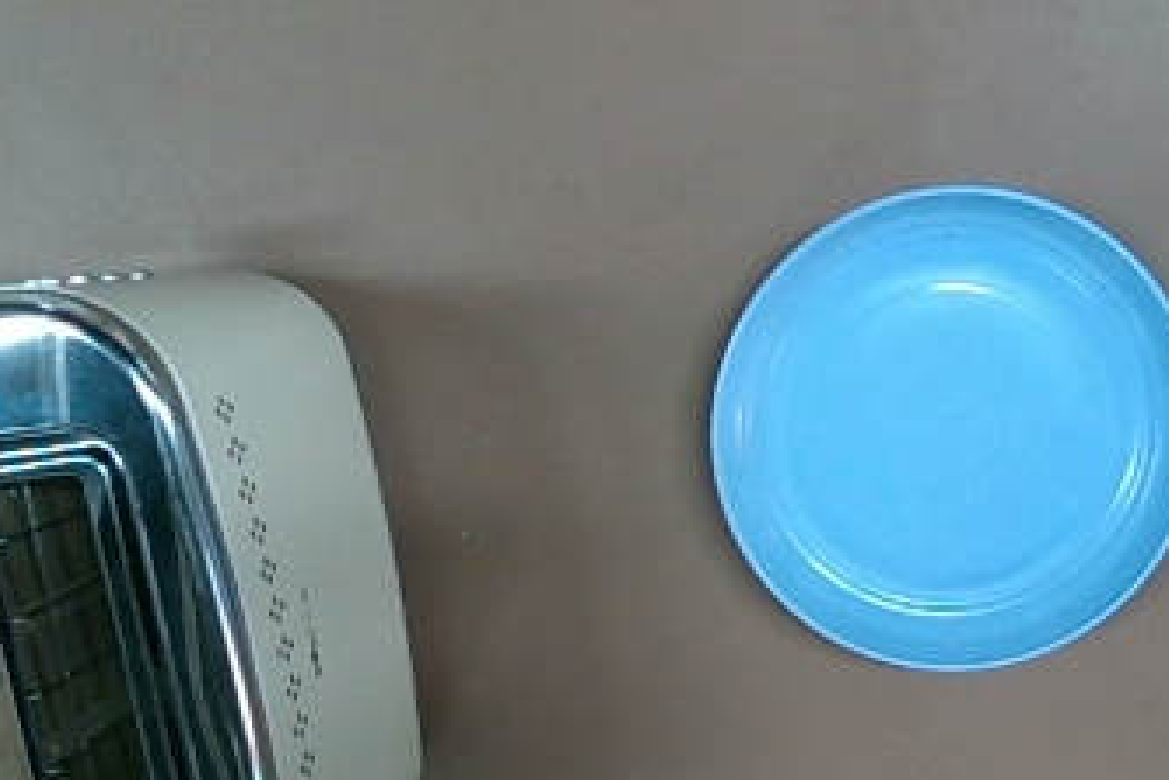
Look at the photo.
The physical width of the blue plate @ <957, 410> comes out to 19.9 cm.
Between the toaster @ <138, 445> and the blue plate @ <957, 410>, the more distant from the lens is the blue plate.
